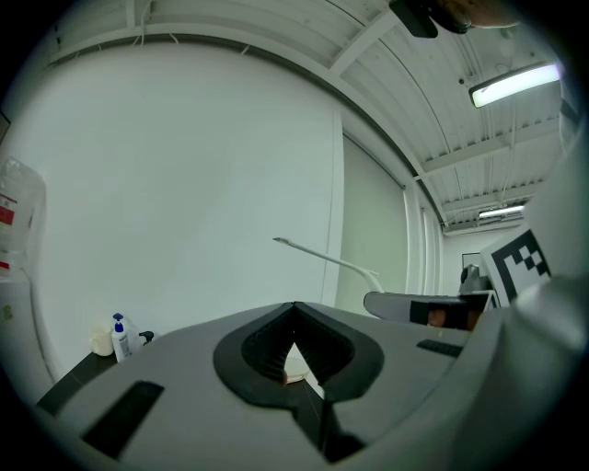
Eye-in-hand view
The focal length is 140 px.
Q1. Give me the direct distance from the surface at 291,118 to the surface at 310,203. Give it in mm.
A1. About 551 millimetres.

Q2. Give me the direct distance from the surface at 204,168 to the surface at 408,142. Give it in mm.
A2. About 2244 millimetres.

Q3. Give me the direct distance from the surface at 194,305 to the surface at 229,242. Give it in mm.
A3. About 255 millimetres.

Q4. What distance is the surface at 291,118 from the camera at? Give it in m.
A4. About 0.676 metres.

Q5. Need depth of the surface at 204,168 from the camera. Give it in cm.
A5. About 44.7 centimetres.

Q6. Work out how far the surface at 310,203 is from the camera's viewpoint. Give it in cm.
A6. About 65.0 centimetres.

